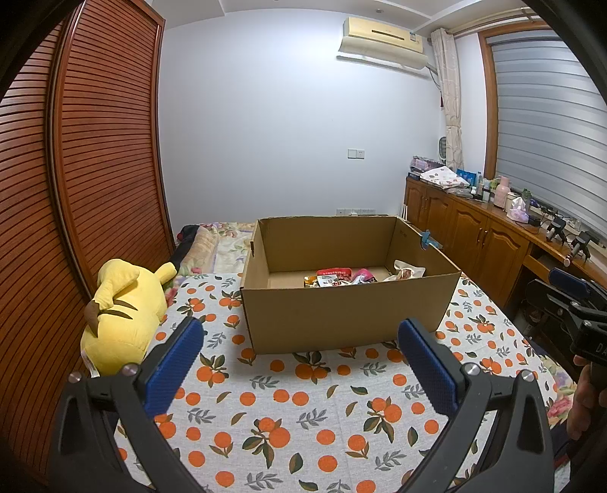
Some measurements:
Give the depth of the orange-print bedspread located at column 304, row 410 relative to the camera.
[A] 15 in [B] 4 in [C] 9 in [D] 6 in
C

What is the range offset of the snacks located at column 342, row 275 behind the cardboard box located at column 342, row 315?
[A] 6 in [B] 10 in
A

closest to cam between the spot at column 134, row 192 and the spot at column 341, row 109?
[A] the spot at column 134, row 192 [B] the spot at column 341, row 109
A

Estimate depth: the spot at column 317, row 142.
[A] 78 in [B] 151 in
A

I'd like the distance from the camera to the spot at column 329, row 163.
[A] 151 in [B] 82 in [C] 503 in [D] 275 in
B

